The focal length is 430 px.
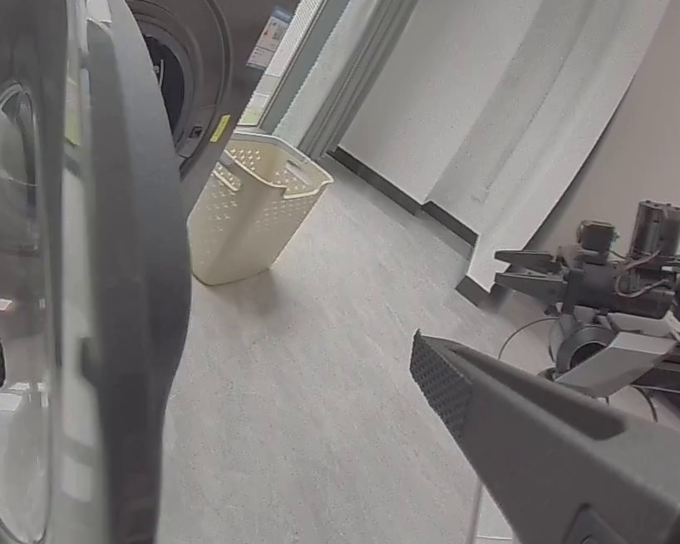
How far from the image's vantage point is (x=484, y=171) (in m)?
2.980

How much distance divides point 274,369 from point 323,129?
170.5 cm

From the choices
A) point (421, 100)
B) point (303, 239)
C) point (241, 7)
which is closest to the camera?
point (241, 7)

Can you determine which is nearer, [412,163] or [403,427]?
[403,427]

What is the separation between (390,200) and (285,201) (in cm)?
187.0

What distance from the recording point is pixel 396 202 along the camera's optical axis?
9.696 ft

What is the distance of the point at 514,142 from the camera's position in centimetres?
285.2

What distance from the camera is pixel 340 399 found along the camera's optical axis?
113.1 cm

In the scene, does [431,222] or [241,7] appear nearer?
[241,7]

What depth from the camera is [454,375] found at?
0.325 feet

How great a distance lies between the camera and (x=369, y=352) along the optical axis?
53.74 inches

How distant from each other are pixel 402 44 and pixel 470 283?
156.3 cm

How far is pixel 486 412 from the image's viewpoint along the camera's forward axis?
88mm

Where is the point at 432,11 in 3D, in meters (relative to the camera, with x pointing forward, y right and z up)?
(2.516, 0.693, 1.602)

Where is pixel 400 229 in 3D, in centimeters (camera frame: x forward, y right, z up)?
(250.3, 33.8, 22.9)

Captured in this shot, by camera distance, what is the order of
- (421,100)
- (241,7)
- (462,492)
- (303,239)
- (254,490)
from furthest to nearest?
(421,100) → (303,239) → (462,492) → (254,490) → (241,7)

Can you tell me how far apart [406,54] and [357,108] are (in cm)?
48.2

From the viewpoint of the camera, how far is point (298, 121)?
2.228m

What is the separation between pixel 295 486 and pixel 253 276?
24.83 inches

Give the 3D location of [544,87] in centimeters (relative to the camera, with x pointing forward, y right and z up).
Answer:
(265.3, 138.8, 107.9)

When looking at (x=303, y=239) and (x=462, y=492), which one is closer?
(x=462, y=492)

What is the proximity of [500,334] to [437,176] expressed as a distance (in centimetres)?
122.6

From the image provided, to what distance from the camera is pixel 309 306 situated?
4.491 ft
